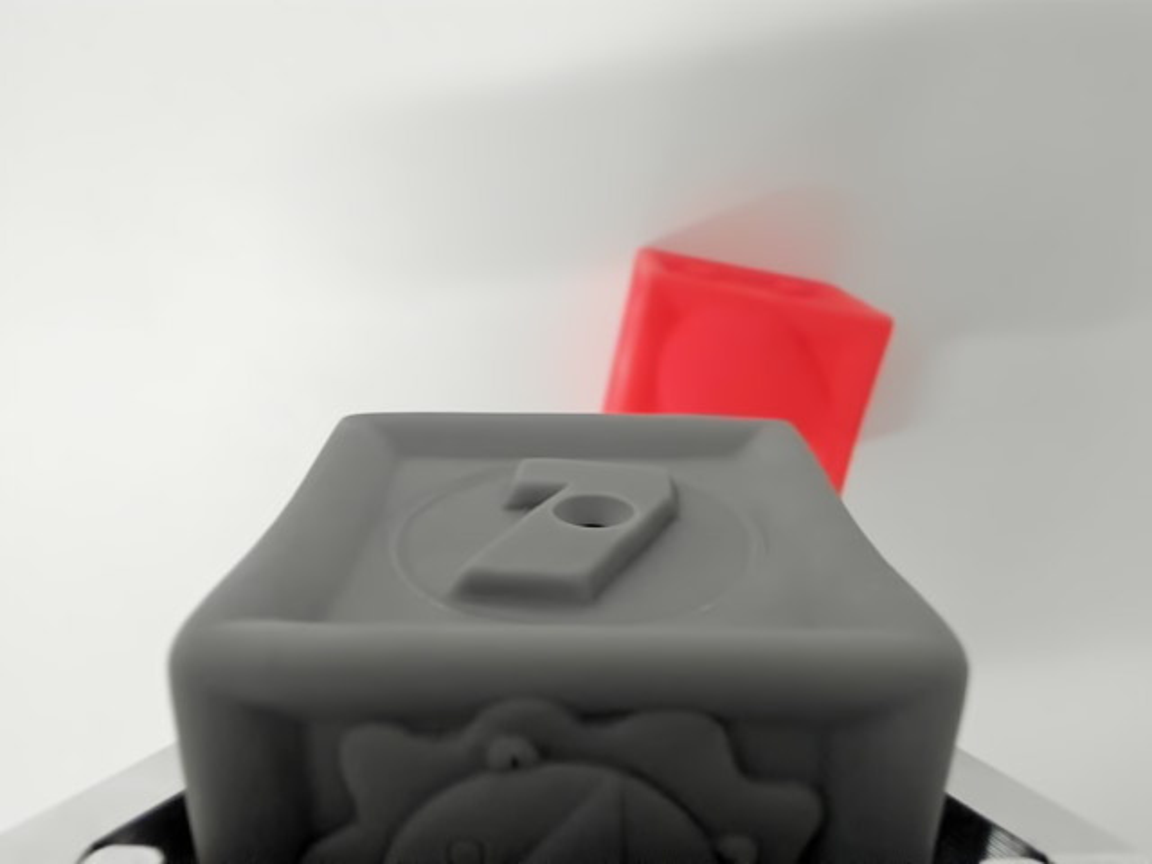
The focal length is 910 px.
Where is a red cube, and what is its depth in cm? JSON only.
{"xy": [733, 341], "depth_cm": 19.8}
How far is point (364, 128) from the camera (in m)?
0.235
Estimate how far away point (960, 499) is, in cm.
26.3
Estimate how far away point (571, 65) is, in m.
0.231
